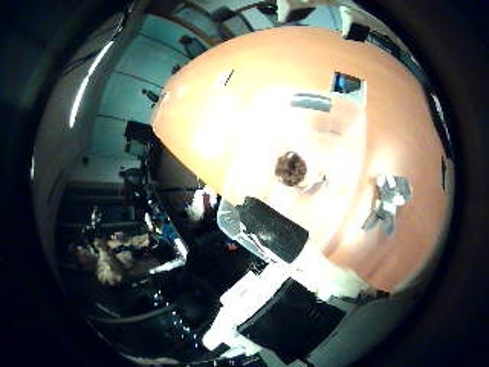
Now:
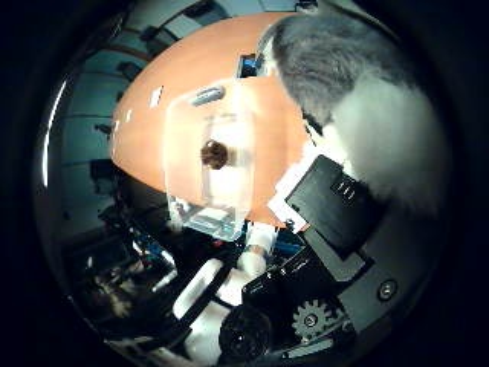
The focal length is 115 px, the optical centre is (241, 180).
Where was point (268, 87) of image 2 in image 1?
[363, 120]
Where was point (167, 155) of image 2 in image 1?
[243, 150]
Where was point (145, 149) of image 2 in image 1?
[197, 129]
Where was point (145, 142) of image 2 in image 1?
[198, 123]
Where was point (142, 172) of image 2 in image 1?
[185, 151]
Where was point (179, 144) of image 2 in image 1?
[258, 142]
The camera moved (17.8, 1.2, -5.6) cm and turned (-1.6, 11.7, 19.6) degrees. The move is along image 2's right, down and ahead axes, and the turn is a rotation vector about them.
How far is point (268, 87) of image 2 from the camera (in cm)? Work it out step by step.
Same point in image 1: (363, 120)
Lens distortion: too large to triangulate
Depth ~ 36.3 cm
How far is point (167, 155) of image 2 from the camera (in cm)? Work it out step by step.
Same point in image 1: (243, 150)
Lens distortion: too large to triangulate
Depth ~ 36.4 cm
